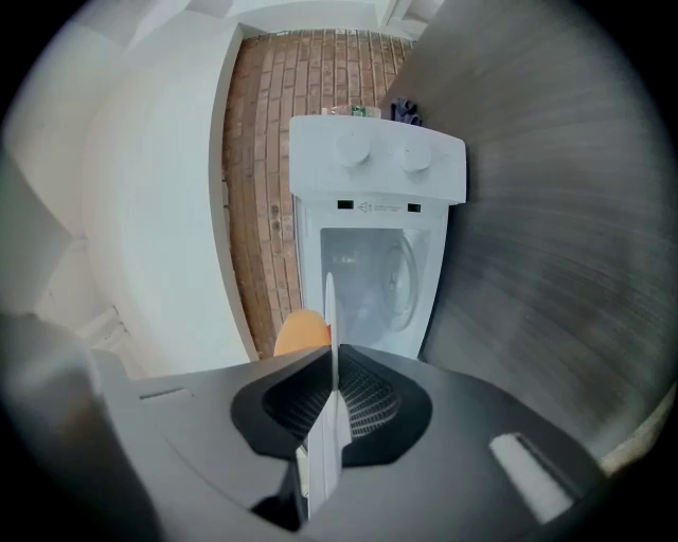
Input: The white box-shaped microwave at (376, 170) is it farther from camera than pixel (234, 351)?
(A) No
(B) Yes
Output: (A) No
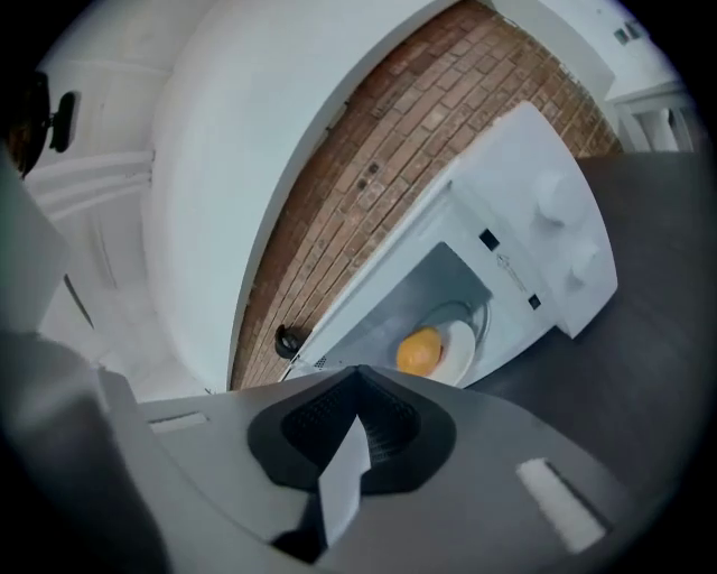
Input: Pixel (310, 211) is it farther from camera than the food at (420, 350)?
(A) Yes
(B) No
Output: (A) Yes
